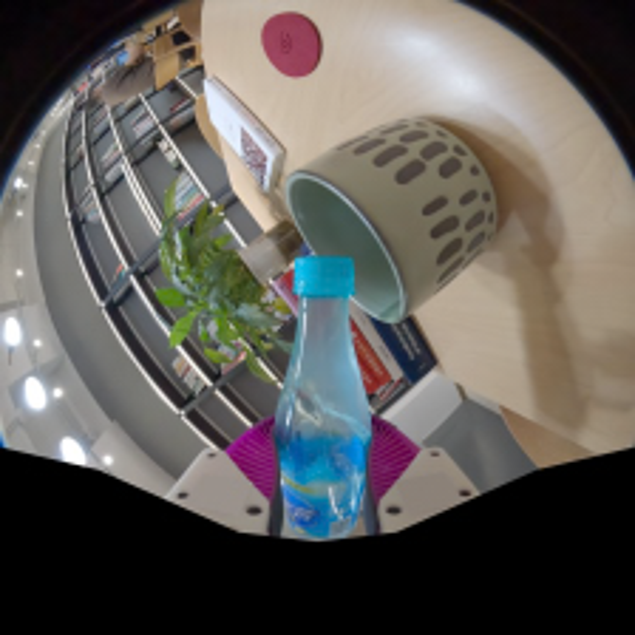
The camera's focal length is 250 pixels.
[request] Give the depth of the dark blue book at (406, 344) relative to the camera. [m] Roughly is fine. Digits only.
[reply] 0.33
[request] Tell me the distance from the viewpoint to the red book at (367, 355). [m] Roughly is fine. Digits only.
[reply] 0.33
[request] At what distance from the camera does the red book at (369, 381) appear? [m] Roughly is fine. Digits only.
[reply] 0.34
